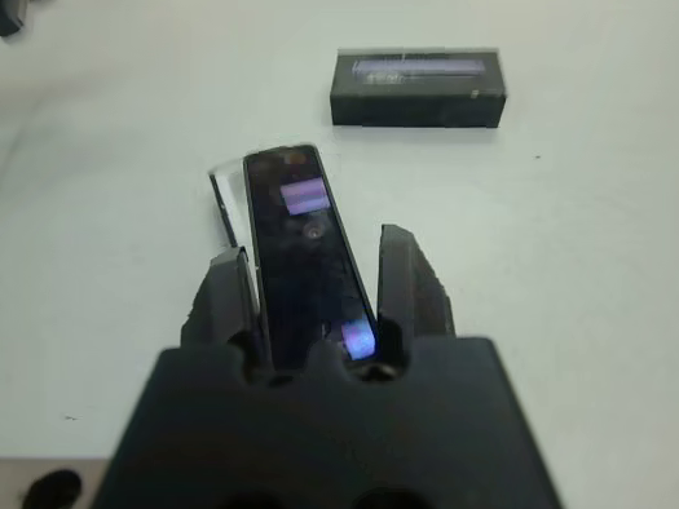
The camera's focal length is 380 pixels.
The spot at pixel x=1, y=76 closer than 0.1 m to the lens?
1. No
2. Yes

1

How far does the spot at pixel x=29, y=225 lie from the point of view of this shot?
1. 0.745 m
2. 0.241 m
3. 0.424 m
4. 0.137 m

2

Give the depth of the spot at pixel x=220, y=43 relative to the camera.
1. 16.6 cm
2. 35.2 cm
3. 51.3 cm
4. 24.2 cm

2

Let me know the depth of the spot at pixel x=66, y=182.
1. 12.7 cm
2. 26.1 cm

2

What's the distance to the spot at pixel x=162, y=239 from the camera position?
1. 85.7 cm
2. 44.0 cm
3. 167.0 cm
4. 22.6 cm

4

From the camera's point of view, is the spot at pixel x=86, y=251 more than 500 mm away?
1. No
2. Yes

1

